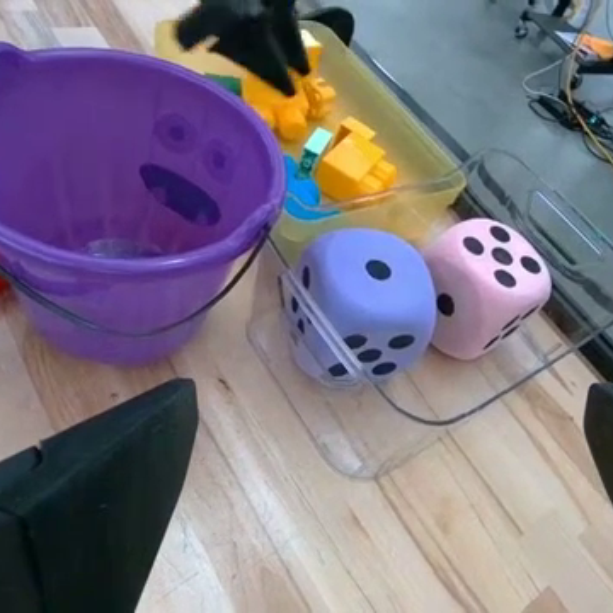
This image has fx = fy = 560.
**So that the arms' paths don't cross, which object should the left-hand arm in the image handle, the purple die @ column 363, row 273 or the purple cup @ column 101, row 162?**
the purple cup

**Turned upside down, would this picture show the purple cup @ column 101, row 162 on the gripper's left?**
no

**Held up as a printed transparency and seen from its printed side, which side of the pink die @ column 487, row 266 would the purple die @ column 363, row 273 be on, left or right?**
left

